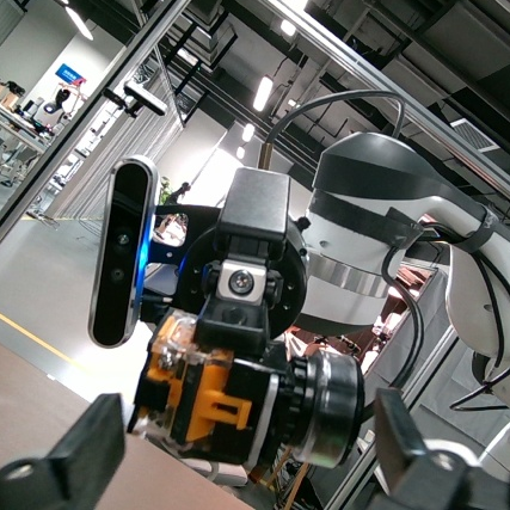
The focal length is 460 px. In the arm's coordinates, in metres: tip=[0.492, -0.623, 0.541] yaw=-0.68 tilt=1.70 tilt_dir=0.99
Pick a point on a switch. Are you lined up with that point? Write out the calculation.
Switch: at (208, 400)
Going straight down, the gripper lands at: (251, 403)
Error right in the image: about -0.014 m
Error up in the image: about -0.021 m
Image right, in the arm's axes = (cos(yaw), sin(yaw)) = (cos(-0.68), sin(-0.68)) = (0.778, -0.629)
Image up, in the arm's axes = (-sin(yaw), cos(yaw)) = (0.629, 0.778)
Move = error right * image right + error up * image up = -0.014 * (0.778, -0.629) + (-0.021) * (0.629, 0.778) = (-0.024, -0.008) m
Target = tip + move = (0.492, -0.623) + (-0.024, -0.008) = (0.468, -0.631) m
Distance to move = sqrt((-0.024)^2 + (-0.008)^2) = 0.025 m
Lined up (within 0.02 m)? 0.025 >= 0.02, so no
